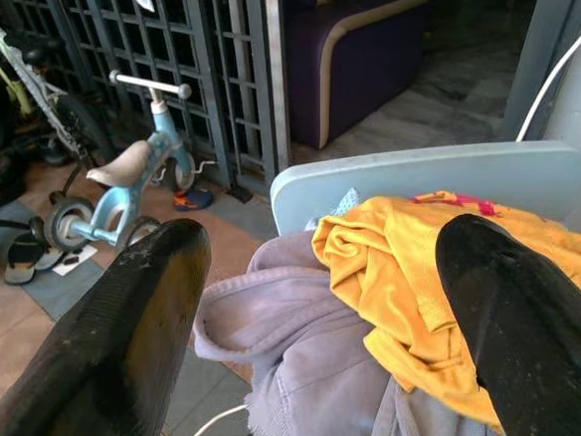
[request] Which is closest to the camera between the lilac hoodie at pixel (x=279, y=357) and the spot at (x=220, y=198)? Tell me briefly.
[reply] The lilac hoodie at pixel (x=279, y=357).
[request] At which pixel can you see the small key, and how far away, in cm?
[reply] This image doesn't seem to have a small key in it.
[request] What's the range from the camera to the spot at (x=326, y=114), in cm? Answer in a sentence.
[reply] It's about 121.5 cm away.
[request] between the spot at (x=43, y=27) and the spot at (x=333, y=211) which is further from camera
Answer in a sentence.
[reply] The spot at (x=43, y=27), it's more distant.
